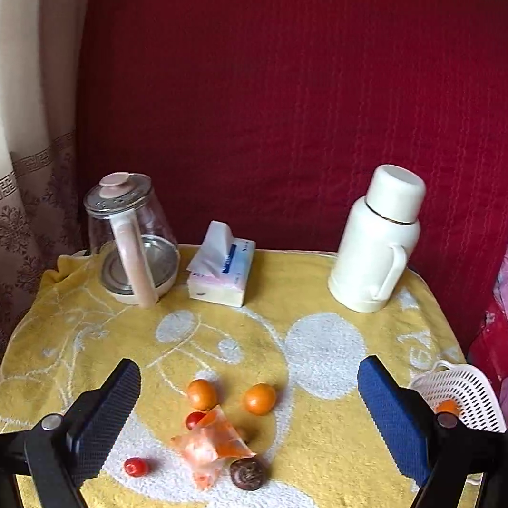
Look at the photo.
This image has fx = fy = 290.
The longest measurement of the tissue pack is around 5.5 inches.
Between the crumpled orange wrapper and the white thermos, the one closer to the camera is the crumpled orange wrapper.
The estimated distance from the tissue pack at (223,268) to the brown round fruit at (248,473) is 12.3 inches.
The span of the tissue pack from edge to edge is 3.8 inches.
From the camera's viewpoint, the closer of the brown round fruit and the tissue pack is the brown round fruit.
